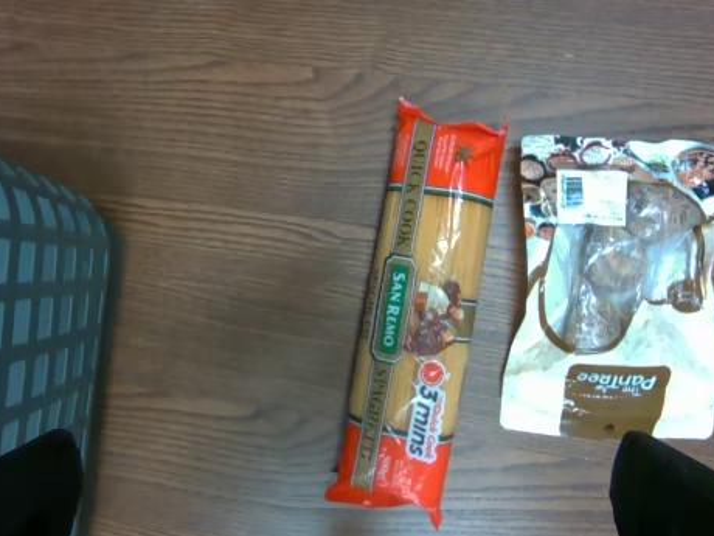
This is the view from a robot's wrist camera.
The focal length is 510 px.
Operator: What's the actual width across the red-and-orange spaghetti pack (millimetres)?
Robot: 80 mm
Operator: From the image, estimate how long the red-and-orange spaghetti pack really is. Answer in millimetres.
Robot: 285 mm
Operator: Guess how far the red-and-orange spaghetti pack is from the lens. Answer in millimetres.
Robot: 368 mm
